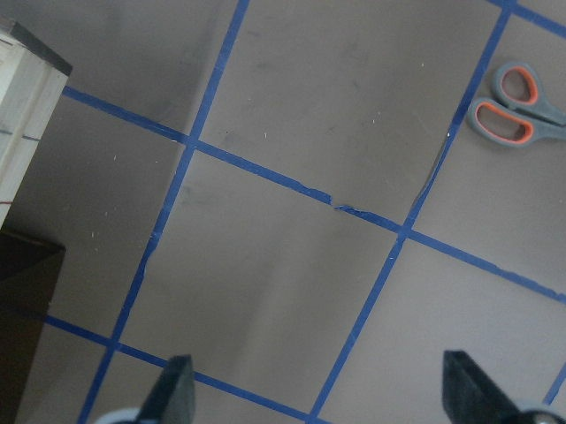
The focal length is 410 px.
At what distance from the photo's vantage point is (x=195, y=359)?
45.3 cm

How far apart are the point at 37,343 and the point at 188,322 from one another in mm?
167

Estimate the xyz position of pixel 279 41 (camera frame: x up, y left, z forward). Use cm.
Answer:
(16.7, 0.4, 39.7)

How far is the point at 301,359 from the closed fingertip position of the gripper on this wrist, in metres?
0.31

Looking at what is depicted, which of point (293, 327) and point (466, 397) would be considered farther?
point (293, 327)

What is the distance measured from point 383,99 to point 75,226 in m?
0.34

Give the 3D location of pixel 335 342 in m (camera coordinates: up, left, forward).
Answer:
(-0.142, -0.057, 0.452)

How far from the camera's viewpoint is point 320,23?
15.51 inches

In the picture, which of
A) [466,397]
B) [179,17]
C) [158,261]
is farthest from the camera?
[158,261]

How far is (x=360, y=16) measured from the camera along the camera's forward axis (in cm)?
39.3

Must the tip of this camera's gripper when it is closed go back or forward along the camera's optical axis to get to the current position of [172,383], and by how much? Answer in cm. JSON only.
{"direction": "back", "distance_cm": 3.6}

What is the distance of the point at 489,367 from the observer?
1.506ft

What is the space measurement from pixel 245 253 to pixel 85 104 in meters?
0.22

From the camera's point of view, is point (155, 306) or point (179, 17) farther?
point (155, 306)

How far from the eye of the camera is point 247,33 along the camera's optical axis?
395mm

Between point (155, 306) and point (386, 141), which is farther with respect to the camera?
point (155, 306)

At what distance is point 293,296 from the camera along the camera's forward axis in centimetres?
44.2

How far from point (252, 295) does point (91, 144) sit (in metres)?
0.23

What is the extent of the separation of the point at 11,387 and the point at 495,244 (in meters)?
0.53

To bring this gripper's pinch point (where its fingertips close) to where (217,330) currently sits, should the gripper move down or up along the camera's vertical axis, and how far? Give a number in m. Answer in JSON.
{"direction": "down", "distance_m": 0.070}

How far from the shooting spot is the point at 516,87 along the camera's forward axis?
1.335 feet

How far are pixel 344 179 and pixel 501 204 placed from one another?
6.58 inches

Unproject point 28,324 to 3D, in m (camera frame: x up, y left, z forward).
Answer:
(-0.111, 0.256, 0.409)

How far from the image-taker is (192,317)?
44.5cm

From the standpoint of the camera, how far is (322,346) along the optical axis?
452 millimetres

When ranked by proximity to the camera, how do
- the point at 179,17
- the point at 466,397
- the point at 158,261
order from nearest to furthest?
the point at 466,397, the point at 179,17, the point at 158,261

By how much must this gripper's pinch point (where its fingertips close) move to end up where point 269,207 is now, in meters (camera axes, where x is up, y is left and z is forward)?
(0.065, 0.028, 0.265)
